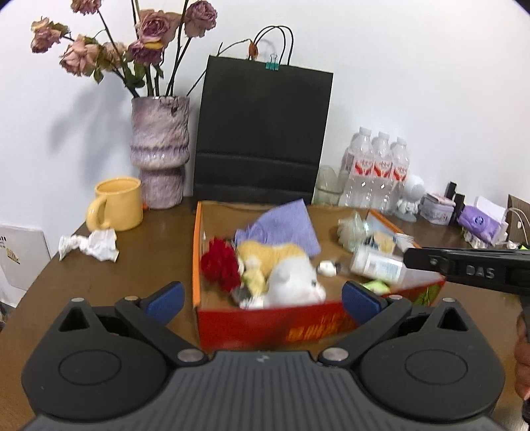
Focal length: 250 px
Which image half, right or left, should the arm drop a lid in so it is on the other side from the yellow mug?
=> right
To slide the plush toy horizontally in the image until it touches the white bottle at pixel (377, 267), which way does the plush toy move, right or left?
=> right
If the camera had to dodge the yellow mug, which way should it dodge, right or left?
=> right
If the robot visits the crumpled tissue first and then the white bottle at pixel (377, 267), which way does it travel between them, right or left?
=> right
A tight bounding box around the red rose at pixel (220, 267) must grow to also include the crumpled tissue. Which side edge has to be pushed outward, the right or left one?
=> left
